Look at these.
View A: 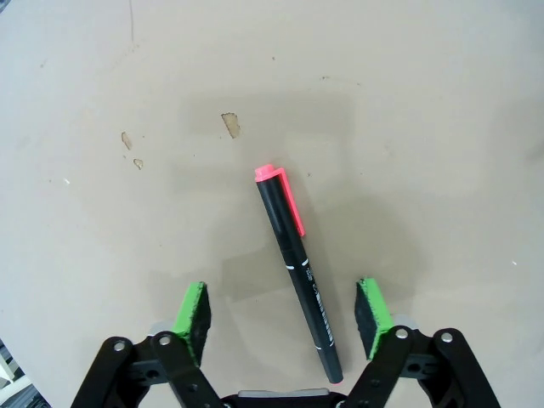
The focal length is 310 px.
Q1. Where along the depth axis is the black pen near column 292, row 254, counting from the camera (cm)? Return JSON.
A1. {"estimate_cm": 14.0}

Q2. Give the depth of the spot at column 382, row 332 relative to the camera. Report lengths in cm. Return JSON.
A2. {"estimate_cm": 10.5}

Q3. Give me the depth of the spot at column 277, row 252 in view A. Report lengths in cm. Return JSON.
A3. {"estimate_cm": 15.0}

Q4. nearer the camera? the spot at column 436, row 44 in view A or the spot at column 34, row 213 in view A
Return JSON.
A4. {"estimate": "spot at column 436, row 44 in view A"}

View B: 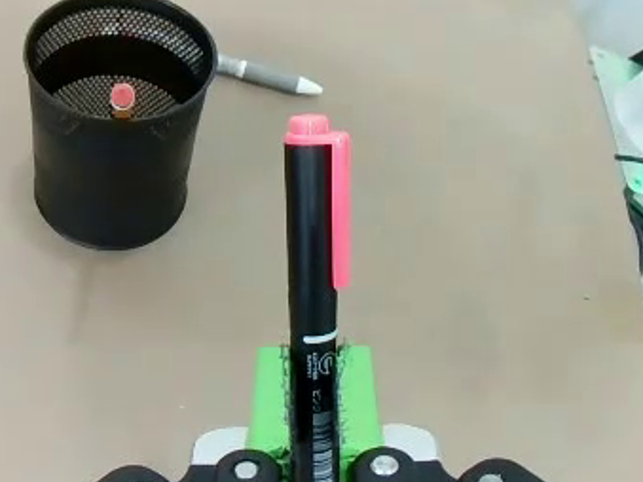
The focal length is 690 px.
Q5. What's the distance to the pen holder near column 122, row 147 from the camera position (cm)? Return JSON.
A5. {"estimate_cm": 26.3}

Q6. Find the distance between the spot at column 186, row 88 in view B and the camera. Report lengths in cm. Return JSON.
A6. {"estimate_cm": 30.6}

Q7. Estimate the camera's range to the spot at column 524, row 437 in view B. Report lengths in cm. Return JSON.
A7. {"estimate_cm": 33.9}

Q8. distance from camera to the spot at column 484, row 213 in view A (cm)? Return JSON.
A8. {"estimate_cm": 12.8}

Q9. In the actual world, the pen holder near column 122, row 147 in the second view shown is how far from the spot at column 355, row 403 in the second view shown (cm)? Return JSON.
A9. {"estimate_cm": 17.4}

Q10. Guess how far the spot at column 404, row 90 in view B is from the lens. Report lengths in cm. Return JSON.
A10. {"estimate_cm": 45.4}

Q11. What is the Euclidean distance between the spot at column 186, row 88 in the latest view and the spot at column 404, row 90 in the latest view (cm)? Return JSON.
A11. {"estimate_cm": 19.2}

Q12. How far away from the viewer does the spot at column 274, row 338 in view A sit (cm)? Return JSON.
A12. {"estimate_cm": 16.4}

